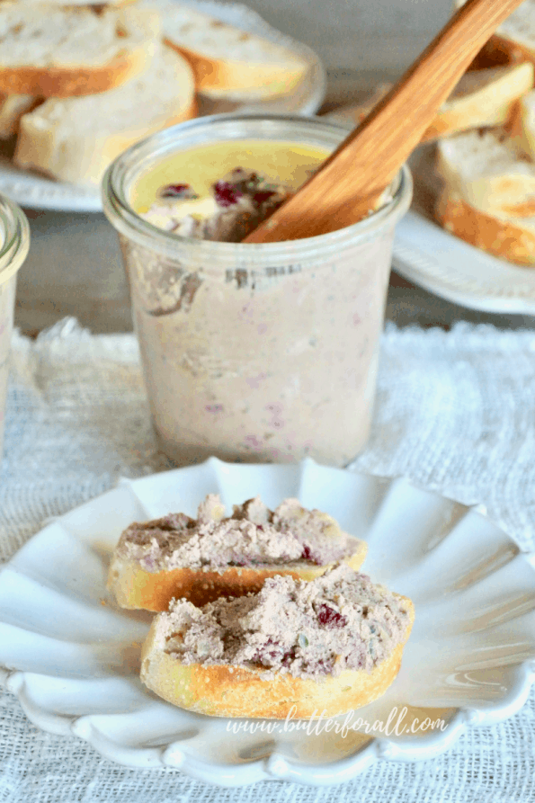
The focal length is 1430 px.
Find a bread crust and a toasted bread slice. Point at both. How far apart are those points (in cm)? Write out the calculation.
Bread crust: pixel (264, 691), depth ≈ 34.1 cm
Toasted bread slice: pixel (279, 650), depth ≈ 34.2 cm
Offset in the image plane ≈ 1.0 cm
Depth offset = 34.2 - 34.1 = 0.1 cm
Straight-line distance = √(offset in the image plane² + depth offset²) = √(1.0² + 0.1²) = 1.0 cm
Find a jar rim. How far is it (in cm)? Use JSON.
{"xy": [218, 248], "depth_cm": 40.5}
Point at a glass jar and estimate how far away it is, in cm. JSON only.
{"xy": [254, 315], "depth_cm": 41.8}
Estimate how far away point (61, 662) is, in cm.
36.5
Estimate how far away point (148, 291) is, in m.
0.434
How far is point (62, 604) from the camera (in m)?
0.384
